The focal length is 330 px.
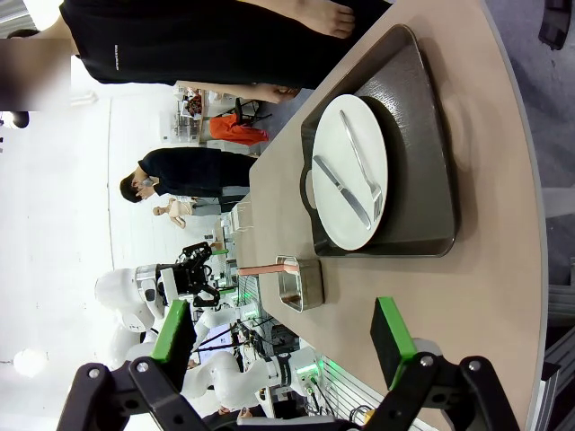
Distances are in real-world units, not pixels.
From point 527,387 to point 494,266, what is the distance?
0.136 meters

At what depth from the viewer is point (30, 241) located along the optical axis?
135.75 inches

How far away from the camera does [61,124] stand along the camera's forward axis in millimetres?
3715

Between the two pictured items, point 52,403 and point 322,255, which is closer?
point 322,255

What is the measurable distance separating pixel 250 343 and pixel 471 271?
237.8 centimetres

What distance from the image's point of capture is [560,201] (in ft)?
2.723

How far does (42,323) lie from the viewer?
3.401 m

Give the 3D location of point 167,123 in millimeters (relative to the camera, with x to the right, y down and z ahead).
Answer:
(-1765, -1422, 4369)

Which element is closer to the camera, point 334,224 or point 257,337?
point 334,224

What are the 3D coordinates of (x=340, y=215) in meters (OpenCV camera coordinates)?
(0.093, -0.010, 0.569)

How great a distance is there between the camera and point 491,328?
0.287 m

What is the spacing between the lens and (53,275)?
3548 mm

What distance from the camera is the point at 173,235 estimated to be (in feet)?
14.344

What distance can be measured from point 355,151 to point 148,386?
0.477 meters

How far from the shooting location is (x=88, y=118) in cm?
388.4

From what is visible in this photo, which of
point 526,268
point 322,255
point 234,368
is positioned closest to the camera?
point 526,268

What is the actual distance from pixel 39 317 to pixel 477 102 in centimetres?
499.5

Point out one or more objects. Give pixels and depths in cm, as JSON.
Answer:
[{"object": "tray", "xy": [431, 179], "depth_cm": 36.7}]
